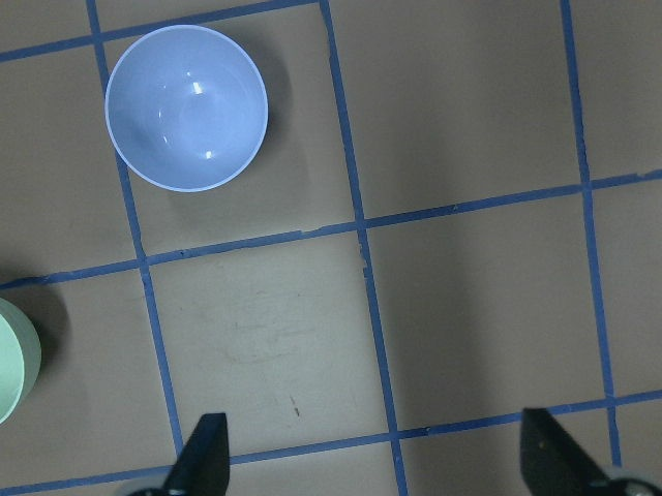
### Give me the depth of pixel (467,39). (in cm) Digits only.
49.6

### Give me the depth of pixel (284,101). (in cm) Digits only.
50.5

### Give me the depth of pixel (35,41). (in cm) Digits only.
50.5

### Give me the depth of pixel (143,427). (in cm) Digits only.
54.2

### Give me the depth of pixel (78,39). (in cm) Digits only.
50.4

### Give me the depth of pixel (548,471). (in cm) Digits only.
12.5

